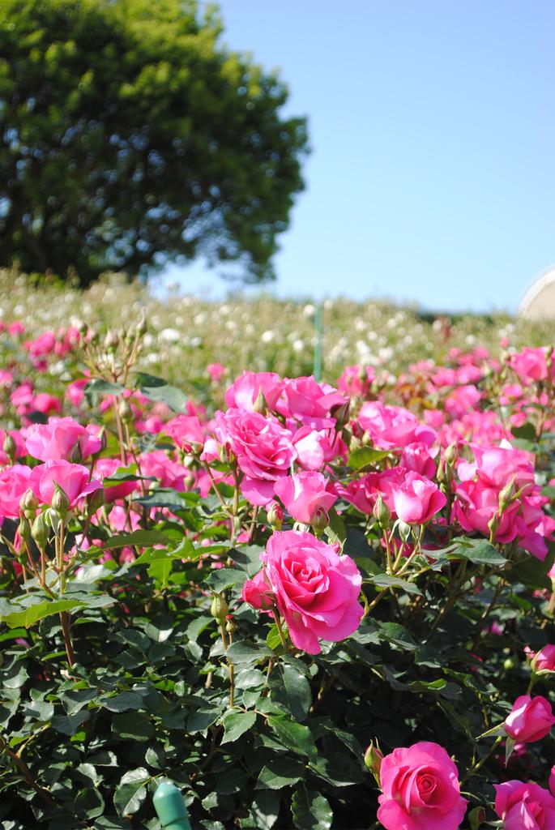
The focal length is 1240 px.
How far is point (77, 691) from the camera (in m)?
1.093
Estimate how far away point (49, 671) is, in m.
1.218
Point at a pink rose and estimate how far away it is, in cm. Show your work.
Pixel: (313, 588)
Endpoints: (283, 531), (339, 639)
Apparent size = sqrt((339 - 283)**2 + (639 - 531)**2) = 122 px
Real size ~ 9.7 cm
Distance from the camera = focal length * real size / apparent size = 1240 * 9.7 / 122 = 98.6 cm
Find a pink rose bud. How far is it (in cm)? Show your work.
Pixel: (416, 498)
Endpoints: (391, 485), (440, 510)
Apparent size = sqrt((440 - 391)**2 + (510 - 485)**2) = 55 px
Real size ~ 4.8 cm
Distance from the camera = focal length * real size / apparent size = 1240 * 4.8 / 55 = 108.2 cm
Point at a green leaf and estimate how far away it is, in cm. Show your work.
Pixel: (137, 540)
Endpoints: (105, 543), (168, 536)
Apparent size = sqrt((168 - 105)**2 + (543 - 536)**2) = 63 px
Real size ~ 5.9 cm
Distance from the camera = focal length * real size / apparent size = 1240 * 5.9 / 63 = 116.1 cm
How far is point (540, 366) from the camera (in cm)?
173.6
